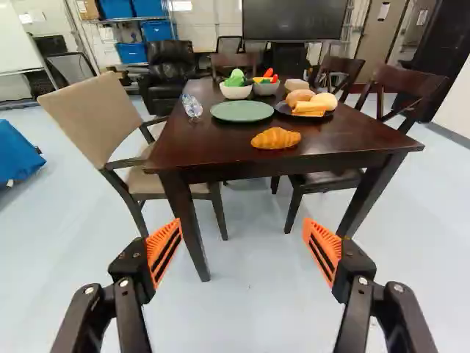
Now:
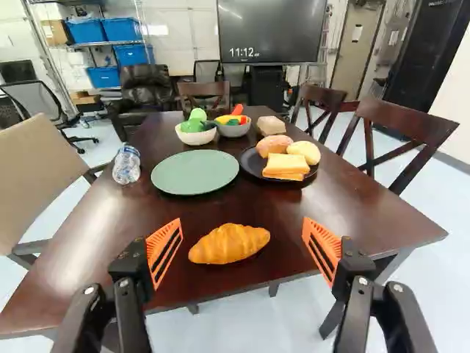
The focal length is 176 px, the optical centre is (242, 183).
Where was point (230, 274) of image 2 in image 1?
[277, 153]
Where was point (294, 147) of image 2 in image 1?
[317, 97]
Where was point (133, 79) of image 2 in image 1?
[159, 54]
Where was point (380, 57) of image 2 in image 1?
[407, 38]
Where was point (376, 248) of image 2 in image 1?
[371, 147]
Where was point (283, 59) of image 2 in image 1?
[306, 36]
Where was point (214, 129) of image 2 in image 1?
[251, 86]
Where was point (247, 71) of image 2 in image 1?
[268, 48]
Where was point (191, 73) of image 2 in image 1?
[213, 49]
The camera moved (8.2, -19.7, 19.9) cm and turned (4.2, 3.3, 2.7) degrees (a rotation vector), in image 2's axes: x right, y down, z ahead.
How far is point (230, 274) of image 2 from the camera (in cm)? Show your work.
Match in image 1: (277, 153)
Lens distortion: small
Corrected for the turn = (277, 153) rotated by (-4.2, -3.3, -2.7) degrees = (265, 165)
Shift in y = 165 - 274 = -109 px
Pixels from centre = 165 - 183 = -18 px
Depth = (focal length × move down - pixels from centre × move ahead) / shift = (176 × (-19.7) - (-18) × 19.9) / (-109) = (-3467.2 - (-358.2)) / (-109) = -3109 / (-109) = 28.5 cm
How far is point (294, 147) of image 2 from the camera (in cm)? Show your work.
Match in image 1: (317, 97)
Lens distortion: small
Corrected for the turn = (317, 97) rotated by (-4.2, -3.3, -2.7) degrees = (300, 111)
Shift in y = 111 - 147 = -36 px
Pixels from centre = 111 - 183 = -72 px
Depth = (focal length × move down - pixels from centre × move ahead) / shift = (176 × (-19.7) - (-72) × 19.9) / (-36) = (-3467.2 - (-1432.8)) / (-36) = -2034.4 / (-36) = 56.5 cm
